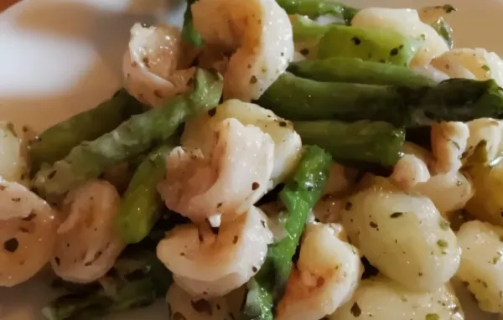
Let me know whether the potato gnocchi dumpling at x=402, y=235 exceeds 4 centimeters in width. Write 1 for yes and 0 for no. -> 0
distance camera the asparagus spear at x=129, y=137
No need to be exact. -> 24 centimeters
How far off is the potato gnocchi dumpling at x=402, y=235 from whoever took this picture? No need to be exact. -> 24 centimeters
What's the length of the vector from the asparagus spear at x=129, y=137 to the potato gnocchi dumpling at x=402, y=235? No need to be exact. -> 7 centimeters
